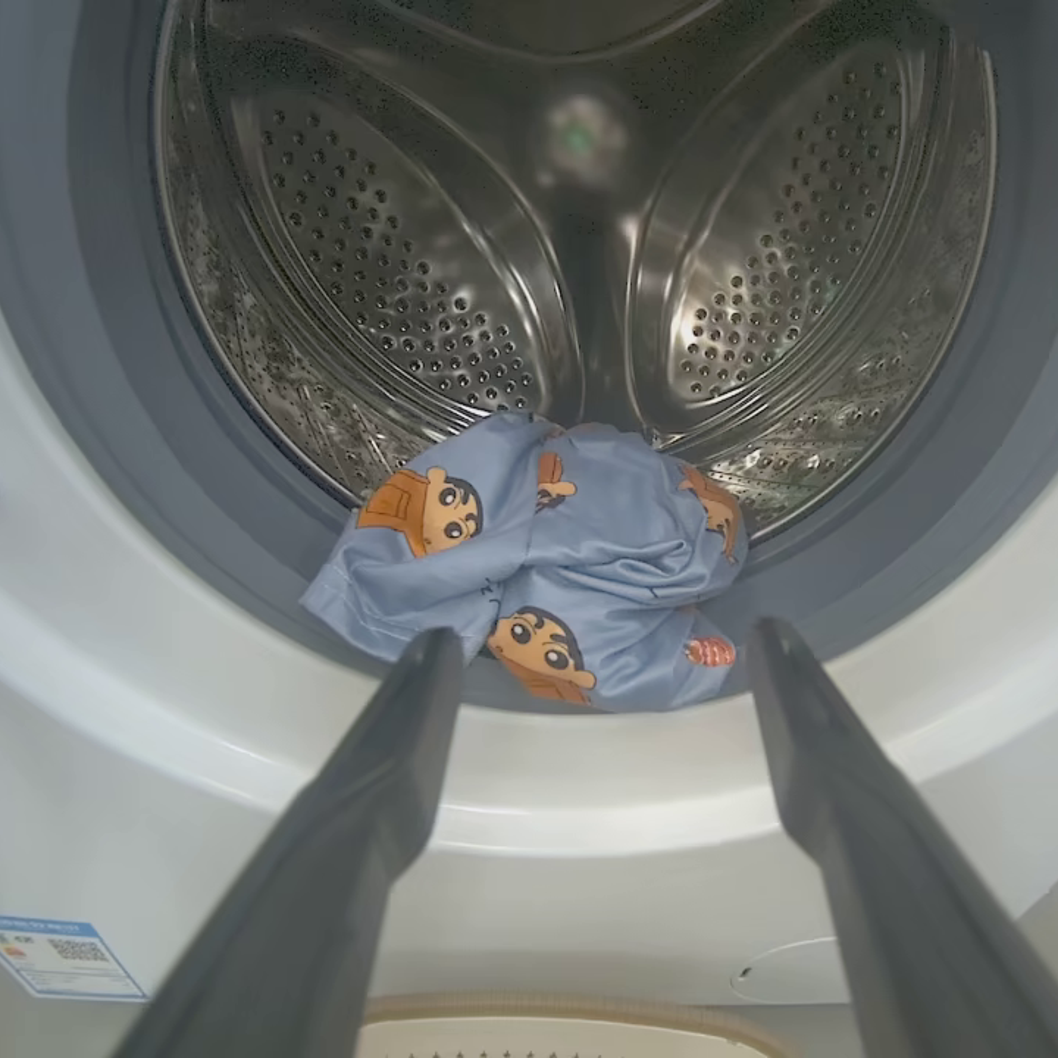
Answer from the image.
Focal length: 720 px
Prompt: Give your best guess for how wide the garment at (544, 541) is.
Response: Something like 13.8cm.

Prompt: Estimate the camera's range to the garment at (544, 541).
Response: About 26.7cm.

